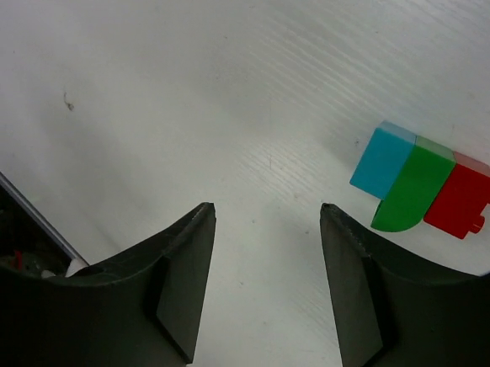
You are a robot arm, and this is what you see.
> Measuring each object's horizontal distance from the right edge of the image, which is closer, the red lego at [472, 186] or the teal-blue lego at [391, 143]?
The red lego
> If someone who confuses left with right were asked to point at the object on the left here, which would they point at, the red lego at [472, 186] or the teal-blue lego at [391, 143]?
The red lego
